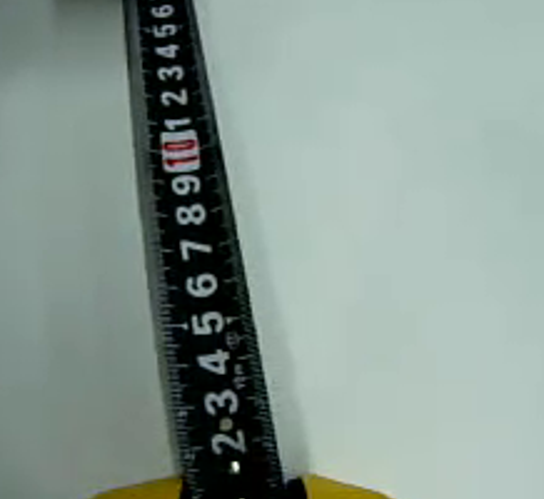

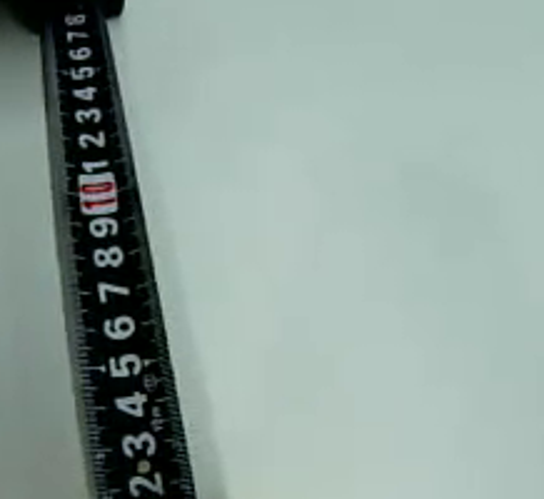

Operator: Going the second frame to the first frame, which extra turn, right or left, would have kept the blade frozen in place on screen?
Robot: Right
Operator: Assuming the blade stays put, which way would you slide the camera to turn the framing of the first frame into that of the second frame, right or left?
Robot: Right
